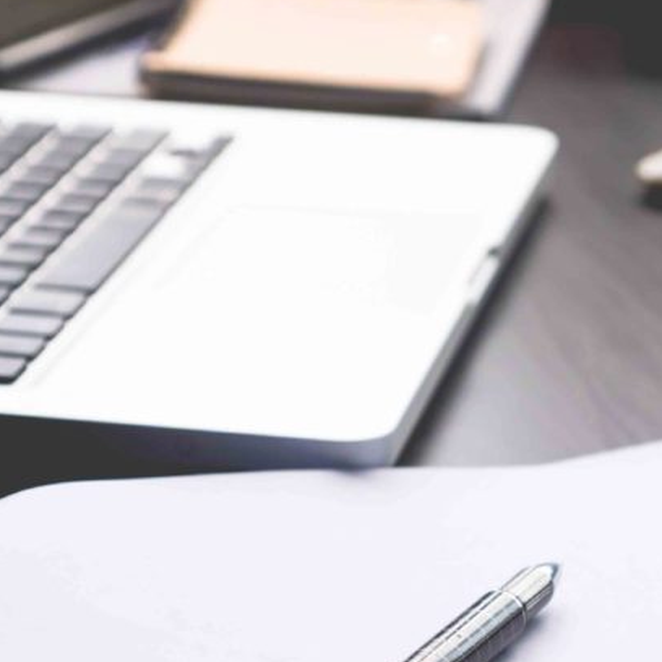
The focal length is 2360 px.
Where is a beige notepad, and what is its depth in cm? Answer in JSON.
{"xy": [318, 41], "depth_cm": 87.1}
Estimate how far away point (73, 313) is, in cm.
66.1
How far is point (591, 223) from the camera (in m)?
0.785
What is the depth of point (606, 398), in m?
0.676
